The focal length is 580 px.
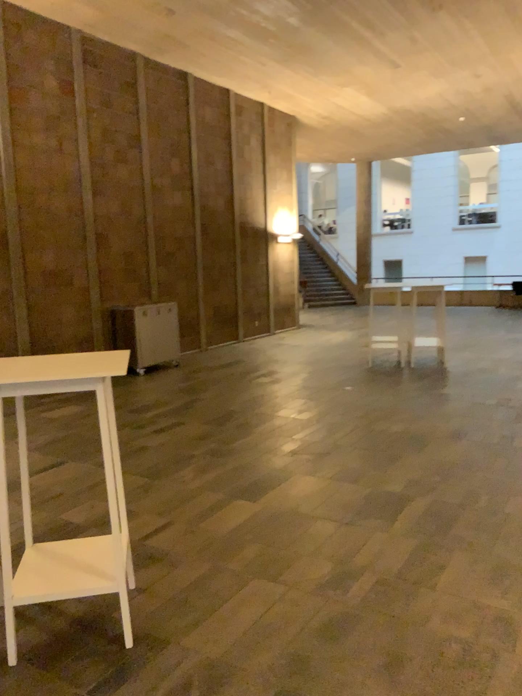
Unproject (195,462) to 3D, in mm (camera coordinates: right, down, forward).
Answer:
(-521, 914, 4574)

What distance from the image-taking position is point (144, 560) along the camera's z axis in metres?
3.11

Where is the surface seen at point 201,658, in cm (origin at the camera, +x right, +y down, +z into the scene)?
(-24, 125, 234)

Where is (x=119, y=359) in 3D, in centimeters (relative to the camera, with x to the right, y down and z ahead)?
(-59, 5, 240)

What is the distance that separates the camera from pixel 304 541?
129 inches

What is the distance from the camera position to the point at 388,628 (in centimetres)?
247

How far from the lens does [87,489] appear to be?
4078 mm

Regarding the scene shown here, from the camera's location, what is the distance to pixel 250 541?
3.28 metres

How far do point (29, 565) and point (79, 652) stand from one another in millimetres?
418

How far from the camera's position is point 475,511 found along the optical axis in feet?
11.7

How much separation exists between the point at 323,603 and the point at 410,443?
95.5 inches

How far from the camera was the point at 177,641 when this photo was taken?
8.01 ft

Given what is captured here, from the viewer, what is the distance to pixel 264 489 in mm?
4012

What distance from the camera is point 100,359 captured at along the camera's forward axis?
94.5 inches

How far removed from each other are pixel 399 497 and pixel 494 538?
0.71 meters

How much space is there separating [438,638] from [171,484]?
2234mm
